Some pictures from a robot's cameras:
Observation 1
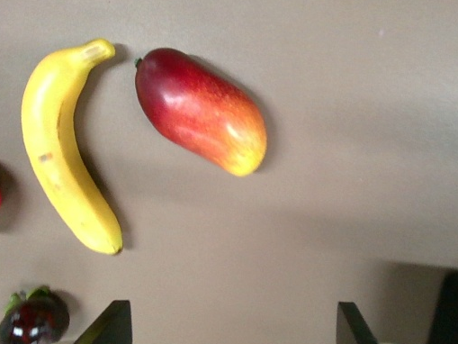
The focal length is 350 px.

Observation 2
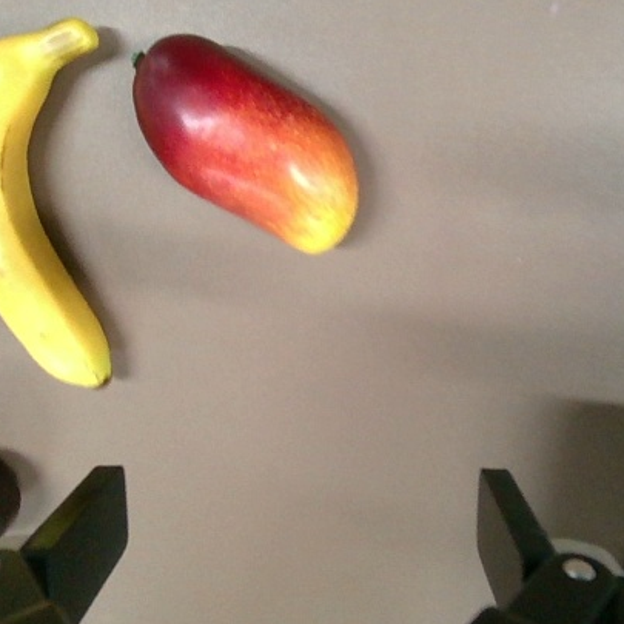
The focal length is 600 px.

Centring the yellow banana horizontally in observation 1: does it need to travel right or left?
right
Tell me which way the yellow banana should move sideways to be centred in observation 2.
right
